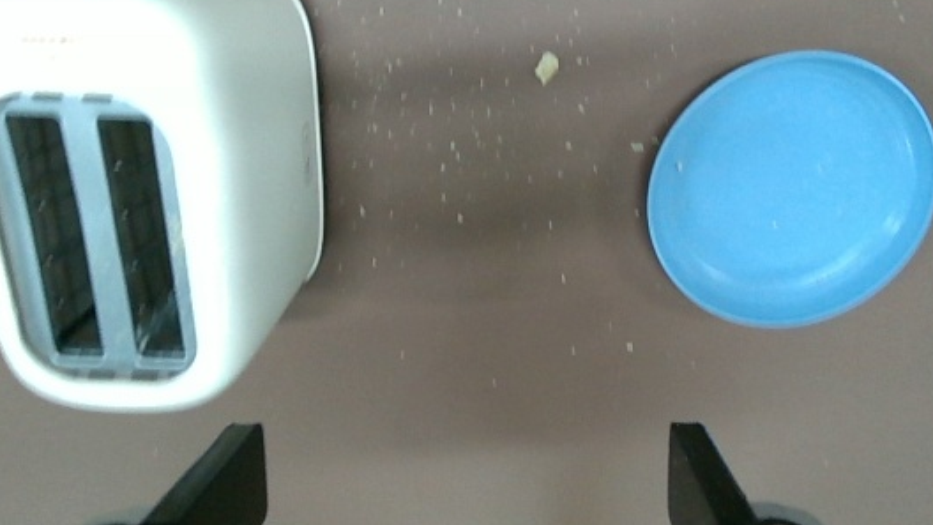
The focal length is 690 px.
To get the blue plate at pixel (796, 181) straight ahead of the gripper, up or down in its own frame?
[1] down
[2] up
2
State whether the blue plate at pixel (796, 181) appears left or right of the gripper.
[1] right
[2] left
1
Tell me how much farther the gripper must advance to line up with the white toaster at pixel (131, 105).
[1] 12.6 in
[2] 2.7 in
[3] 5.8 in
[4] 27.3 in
3
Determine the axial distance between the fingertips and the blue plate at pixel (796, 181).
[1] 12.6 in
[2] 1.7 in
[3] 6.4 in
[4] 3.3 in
1
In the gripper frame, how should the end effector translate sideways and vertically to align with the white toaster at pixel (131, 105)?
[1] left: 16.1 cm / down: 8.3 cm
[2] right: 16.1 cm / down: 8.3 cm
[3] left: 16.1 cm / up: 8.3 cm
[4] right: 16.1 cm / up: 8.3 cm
3
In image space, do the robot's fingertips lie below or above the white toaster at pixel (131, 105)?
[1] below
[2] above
1
